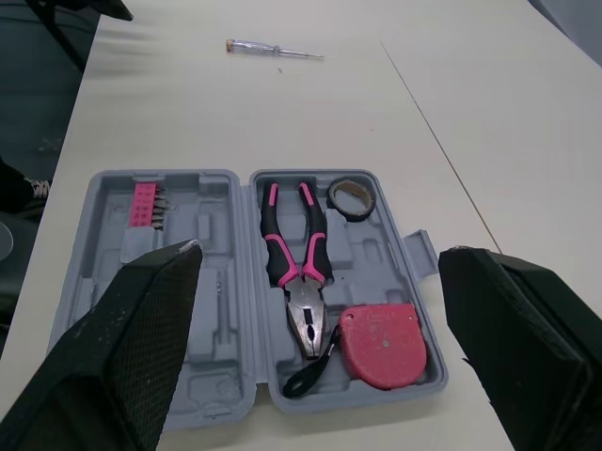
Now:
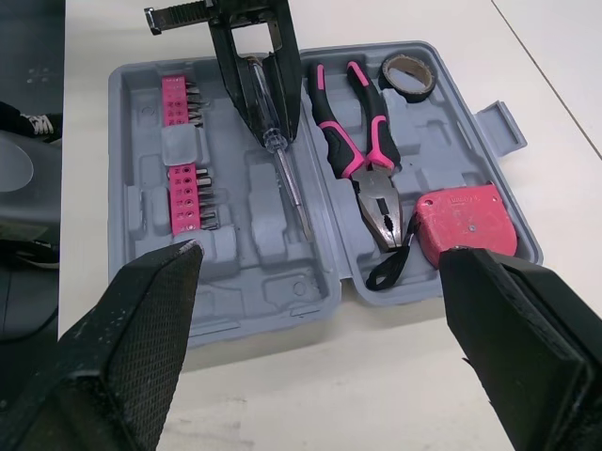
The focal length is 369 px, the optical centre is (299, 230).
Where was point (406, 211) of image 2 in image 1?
[331, 322]
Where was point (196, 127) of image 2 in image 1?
[155, 229]
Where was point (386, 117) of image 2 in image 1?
[324, 234]
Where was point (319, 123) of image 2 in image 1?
[264, 235]
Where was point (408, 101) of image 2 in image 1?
[348, 220]
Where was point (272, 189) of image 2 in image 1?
[211, 292]
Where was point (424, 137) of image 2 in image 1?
[359, 254]
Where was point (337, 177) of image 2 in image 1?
[271, 285]
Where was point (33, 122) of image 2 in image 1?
[34, 186]
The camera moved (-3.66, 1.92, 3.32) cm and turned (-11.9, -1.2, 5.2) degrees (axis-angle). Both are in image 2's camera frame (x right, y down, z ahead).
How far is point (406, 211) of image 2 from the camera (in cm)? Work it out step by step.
Match in image 1: (331, 322)
Lens distortion: small
Corrected for the turn = (331, 322) rotated by (11.9, 1.2, -5.2) degrees = (342, 240)
Parallax in x = 342 - 406 = -64 px
Pixels from centre = 342 - 299 = 43 px
Depth = (focal length * move right - pixels from centre * move ahead) / parallax = (369 * (-3.66) - 43 * 3.32) / (-64) = (-1350.54 - 142.76) / (-64) = -1493.3 / (-64) = 23.3 cm
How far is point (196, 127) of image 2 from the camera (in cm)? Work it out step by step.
Match in image 1: (155, 229)
Lens distortion: small
Corrected for the turn = (155, 229) rotated by (11.9, 1.2, -5.2) degrees = (158, 165)
Parallax in x = 158 - 196 = -38 px
Pixels from centre = 158 - 299 = -141 px
Depth = (focal length * move right - pixels from centre * move ahead) / parallax = (369 * (-3.66) - (-141) * 3.32) / (-38) = (-1350.54 - (-468.12)) / (-38) = -882.42 / (-38) = 23.2 cm
